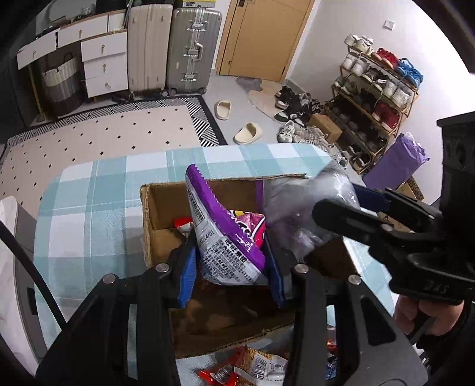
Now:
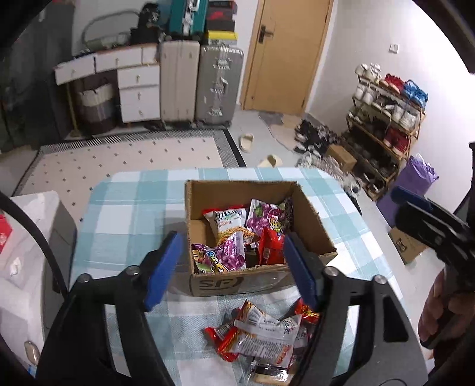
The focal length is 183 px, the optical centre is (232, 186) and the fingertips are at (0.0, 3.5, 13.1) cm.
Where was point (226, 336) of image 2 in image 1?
[226, 382]
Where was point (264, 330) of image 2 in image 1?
[272, 382]
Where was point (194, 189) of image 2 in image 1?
[155, 195]
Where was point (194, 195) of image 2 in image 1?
[156, 202]
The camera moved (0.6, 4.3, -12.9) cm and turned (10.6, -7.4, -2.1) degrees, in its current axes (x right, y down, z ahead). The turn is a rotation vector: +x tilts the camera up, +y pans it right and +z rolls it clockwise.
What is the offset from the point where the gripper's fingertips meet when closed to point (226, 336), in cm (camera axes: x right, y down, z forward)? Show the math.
Match in image 1: (226, 382)
Lens distortion: too large to triangulate
Depth by eye ~ 21.3 cm
Right of the camera ~ -0.9 cm
Down from the camera ~ 23.3 cm
From the fingertips = (right, down, depth) - fingertips = (-0.9, 23.3, 21.3) - (0.0, 3.5, 13.1) = (-0.9, 19.8, 8.2) cm
Would closing now pinch that exact spot? no
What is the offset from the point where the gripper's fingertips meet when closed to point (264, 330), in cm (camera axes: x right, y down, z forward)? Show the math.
Match in image 1: (272, 382)
Lens distortion: too large to triangulate
Depth by eye ~ 20.0 cm
Right of the camera ~ 4.6 cm
Down from the camera ~ 20.7 cm
From the fingertips = (right, down, depth) - fingertips = (4.6, 20.7, 20.0) - (0.0, 3.5, 13.1) = (4.6, 17.2, 6.9) cm
Would closing now pinch that exact spot? no
